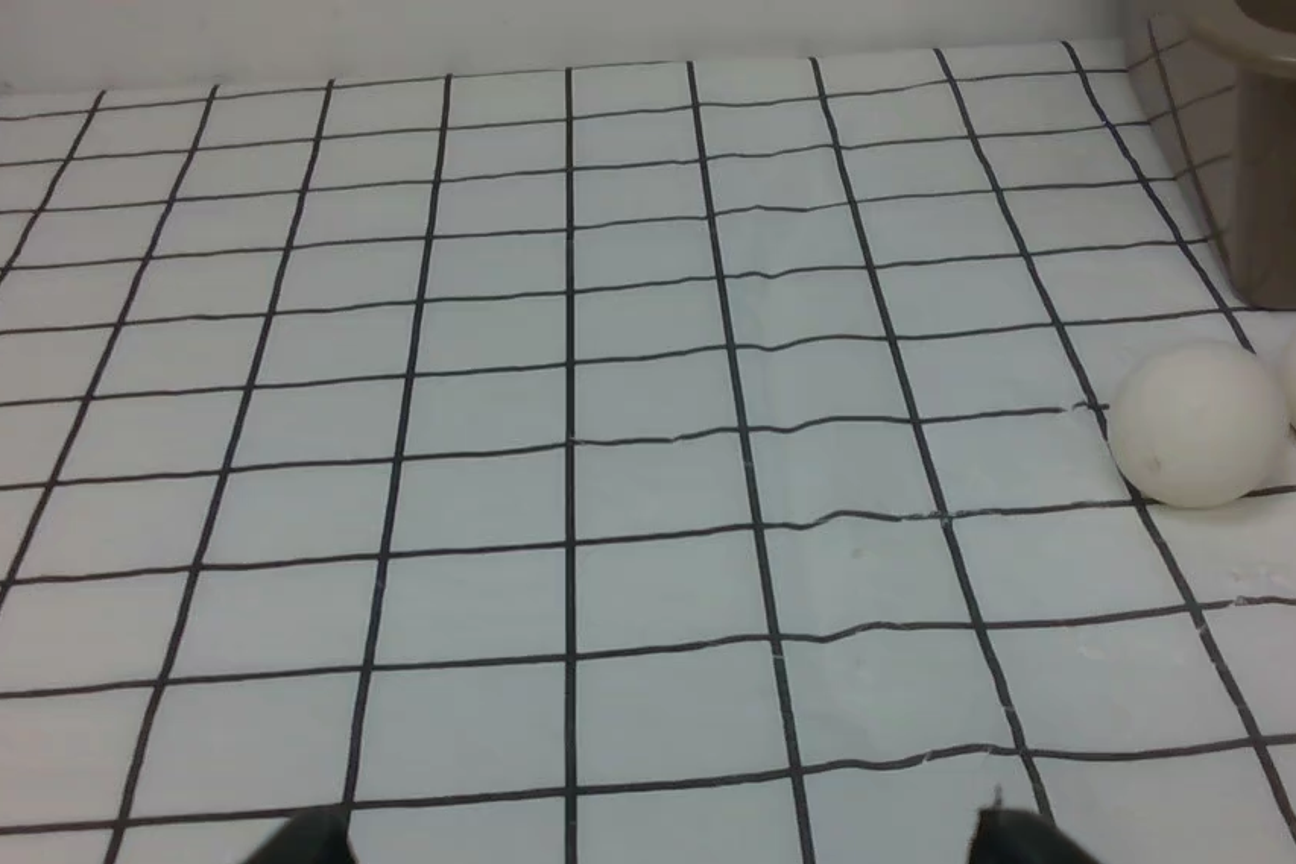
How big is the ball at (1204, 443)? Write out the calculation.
Real size ≈ 3.8 cm
Opposite edges: (1167, 350), (1227, 501)
Apparent size = √((1227 − 1167)² + (501 − 350)²) = 162 px
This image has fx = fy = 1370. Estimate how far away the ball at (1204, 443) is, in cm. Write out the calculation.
Depth = focal length × real size ÷ apparent size = 1370 × 3.8 ÷ 162 = 32.1 cm
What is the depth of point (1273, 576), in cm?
31.2
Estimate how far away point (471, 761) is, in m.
0.282
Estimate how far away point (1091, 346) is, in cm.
37.8
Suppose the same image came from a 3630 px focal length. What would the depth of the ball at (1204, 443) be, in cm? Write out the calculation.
Depth = focal length × real size ÷ apparent size = 3630 × 3.8 ÷ 162 = 85.1 cm
